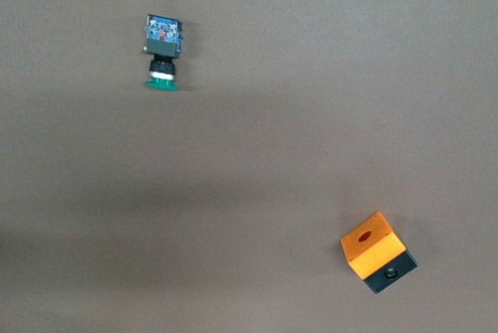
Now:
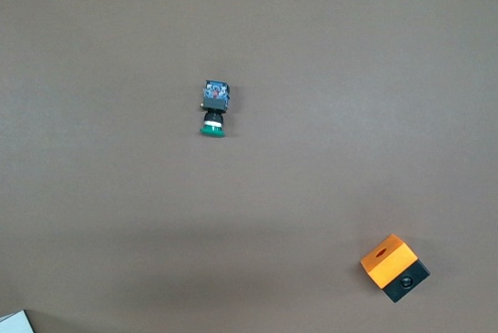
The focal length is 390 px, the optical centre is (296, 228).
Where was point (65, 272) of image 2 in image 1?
out of view
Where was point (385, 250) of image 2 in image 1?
[369, 233]
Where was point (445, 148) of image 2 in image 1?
[450, 114]
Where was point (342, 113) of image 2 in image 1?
[329, 65]
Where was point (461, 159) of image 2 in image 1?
[467, 128]
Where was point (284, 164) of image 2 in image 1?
[254, 127]
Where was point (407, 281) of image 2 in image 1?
[391, 271]
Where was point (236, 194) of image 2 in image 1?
[196, 162]
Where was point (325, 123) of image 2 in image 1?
[306, 77]
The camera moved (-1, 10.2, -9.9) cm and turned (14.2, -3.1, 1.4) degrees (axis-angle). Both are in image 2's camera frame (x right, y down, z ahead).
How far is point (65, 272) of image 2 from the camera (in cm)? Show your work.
Same point in image 1: out of view, so can't triangulate
Depth by eye ~ 66.5 cm
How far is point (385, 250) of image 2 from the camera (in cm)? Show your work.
Same point in image 1: (369, 233)
Lens distortion: small
Corrected for the turn = (369, 233) rotated by (-14.2, 3.1, -1.4) degrees = (395, 331)
Parallax in y = 331 - 250 = 81 px
Pixels from centre = 331 - 228 = 103 px
Depth = (focal length * move down - pixels from centre * move ahead) / parallax = (390 * 10.2 - 103 * (-9.9)) / 81 = (3978 - (-1019.7)) / 81 = 4997.7 / 81 = 61.7 cm
